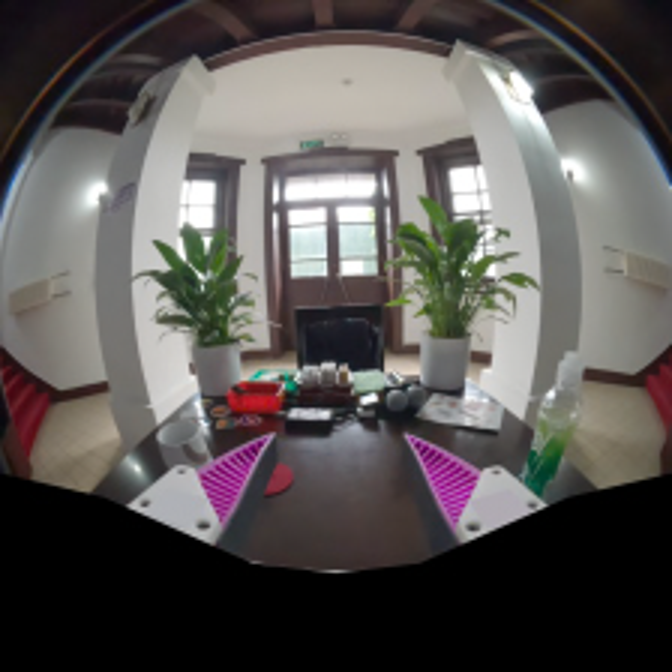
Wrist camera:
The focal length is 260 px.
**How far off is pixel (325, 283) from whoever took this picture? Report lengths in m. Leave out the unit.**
3.75

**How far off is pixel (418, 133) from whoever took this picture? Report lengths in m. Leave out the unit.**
2.80

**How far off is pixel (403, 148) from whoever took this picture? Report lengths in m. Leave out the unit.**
2.93

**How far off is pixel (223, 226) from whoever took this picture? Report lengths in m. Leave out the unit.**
3.28

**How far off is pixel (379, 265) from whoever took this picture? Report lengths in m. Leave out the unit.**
3.66

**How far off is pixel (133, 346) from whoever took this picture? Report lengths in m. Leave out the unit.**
1.05

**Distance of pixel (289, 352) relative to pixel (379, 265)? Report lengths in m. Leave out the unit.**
1.84

